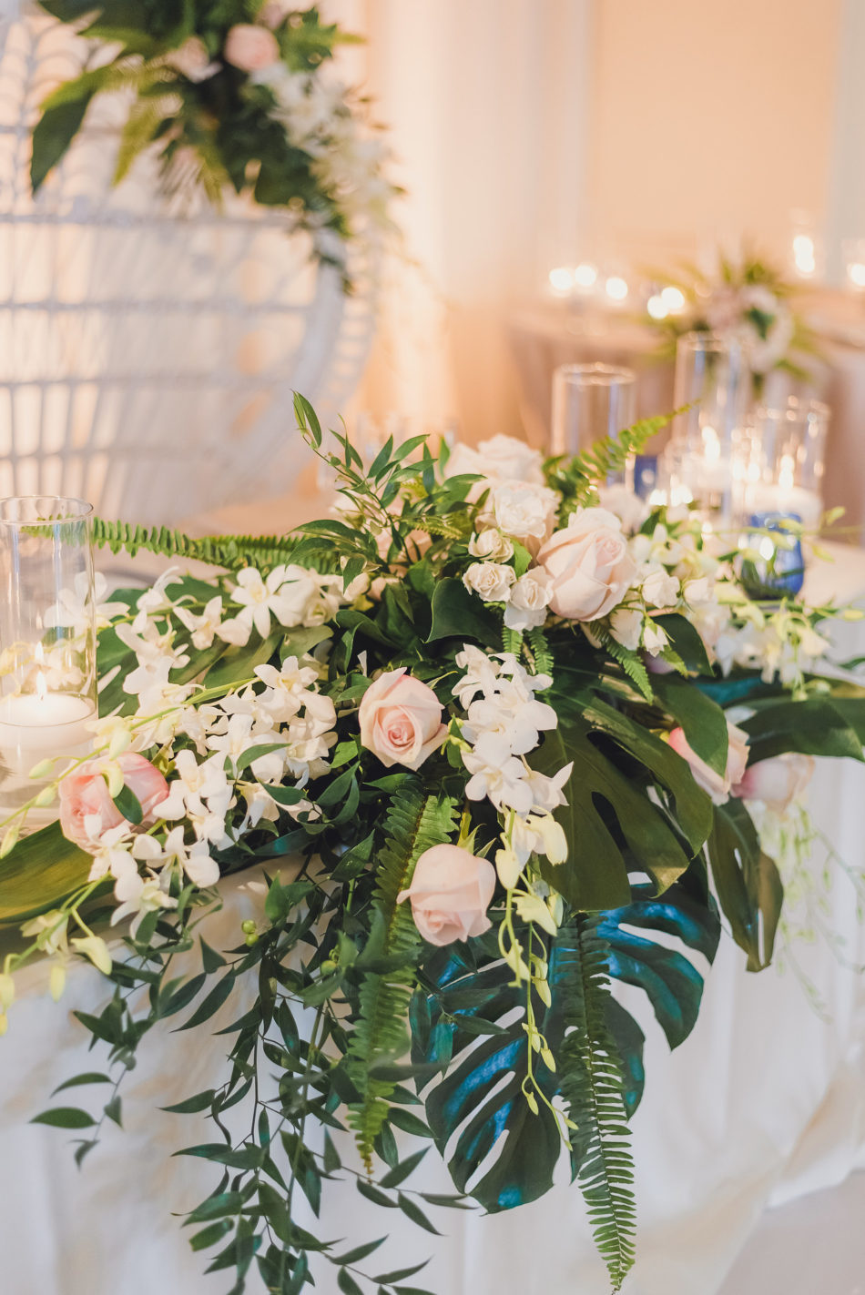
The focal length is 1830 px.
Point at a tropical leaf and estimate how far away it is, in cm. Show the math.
Position in the image: (502, 1050)
Edges: (436, 1138), (703, 887)
Size in pixels = sqrt((703 - 436)^2 + (1138 - 887)^2) = 366 px
Actual size ≈ 27.3 cm
Depth = focal length * actual size / size in pixels = 1830 * 27.3 / 366 = 136.5 cm
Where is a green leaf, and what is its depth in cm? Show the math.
Position in the image: (745, 882)
Edges: (729, 802), (763, 965)
Size in pixels = sqrt((763 - 729)^2 + (965 - 802)^2) = 167 px
Actual size ≈ 13.6 cm
Depth = focal length * actual size / size in pixels = 1830 * 13.6 / 167 = 149.0 cm
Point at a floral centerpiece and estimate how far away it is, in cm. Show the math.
Position in the image: (742, 315)
Edges: (653, 276), (819, 349)
Size in pixels = sqrt((819 - 653)^2 + (349 - 276)^2) = 181 px
Actual size ≈ 37.8 cm
Depth = focal length * actual size / size in pixels = 1830 * 37.8 / 181 = 382.2 cm
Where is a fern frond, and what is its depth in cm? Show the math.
Position in the image: (399, 956)
Edges: (368, 1171), (417, 787)
Size in pixels = sqrt((417 - 368)^2 + (1171 - 787)^2) = 387 px
Actual size ≈ 25.6 cm
Depth = focal length * actual size / size in pixels = 1830 * 25.6 / 387 = 121.1 cm
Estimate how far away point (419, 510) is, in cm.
143.9
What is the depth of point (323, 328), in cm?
275.3
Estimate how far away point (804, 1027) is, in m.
2.038
